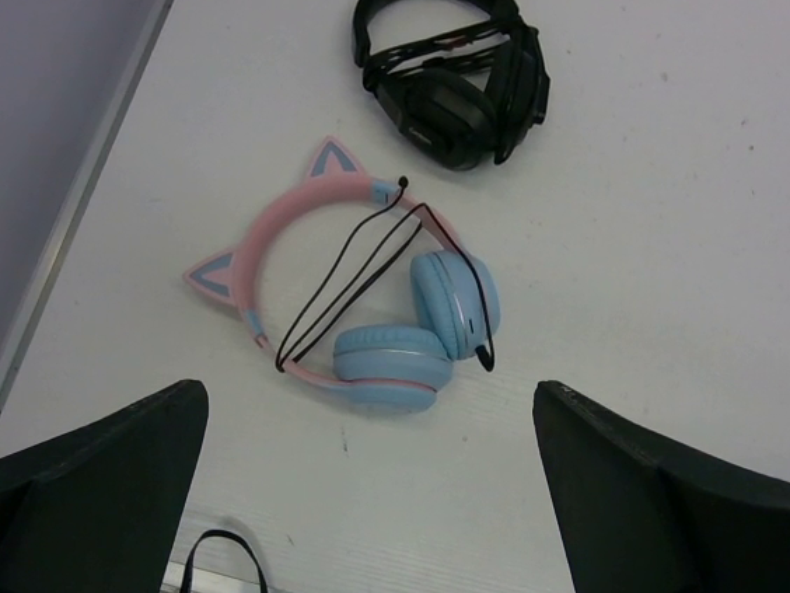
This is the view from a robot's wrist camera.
[INFO] longest extent of the blue earcup at (x=369, y=352): 8.4 cm
[INFO] object width the blue earcup at (x=369, y=352): 5.6 cm
[INFO] farthest of the blue earcup at (x=369, y=352) and the cat ear at (x=332, y=159): the cat ear
[INFO] est. distance the blue earcup at (x=369, y=352) to the pink headband at (x=226, y=278): 13.7 cm
